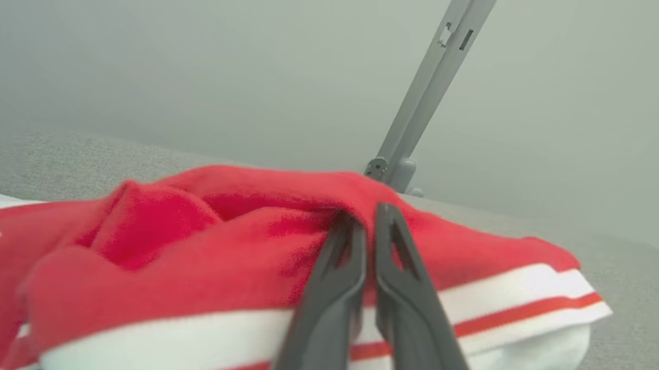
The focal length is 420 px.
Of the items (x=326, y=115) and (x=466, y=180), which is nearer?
(x=326, y=115)

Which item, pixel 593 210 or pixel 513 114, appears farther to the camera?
pixel 593 210

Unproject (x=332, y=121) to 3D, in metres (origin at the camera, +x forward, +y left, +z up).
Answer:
(0.724, -0.006, 0.109)

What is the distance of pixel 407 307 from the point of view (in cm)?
7.0

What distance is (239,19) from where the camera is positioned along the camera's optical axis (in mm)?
603

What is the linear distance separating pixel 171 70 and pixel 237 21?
12.4 centimetres

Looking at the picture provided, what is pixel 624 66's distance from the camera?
0.73 metres

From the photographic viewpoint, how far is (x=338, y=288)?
0.08 m

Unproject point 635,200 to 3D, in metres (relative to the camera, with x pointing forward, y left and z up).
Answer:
(0.951, -0.734, -0.036)

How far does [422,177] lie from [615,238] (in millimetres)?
361

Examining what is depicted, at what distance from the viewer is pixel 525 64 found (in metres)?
0.71

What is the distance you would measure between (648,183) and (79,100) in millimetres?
1154

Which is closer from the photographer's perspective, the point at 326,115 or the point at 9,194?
the point at 9,194

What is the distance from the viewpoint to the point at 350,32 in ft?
2.08

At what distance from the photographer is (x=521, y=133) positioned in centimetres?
80.0

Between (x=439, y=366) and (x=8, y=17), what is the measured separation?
2.334 feet

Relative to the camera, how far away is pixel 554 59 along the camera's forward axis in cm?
70.8
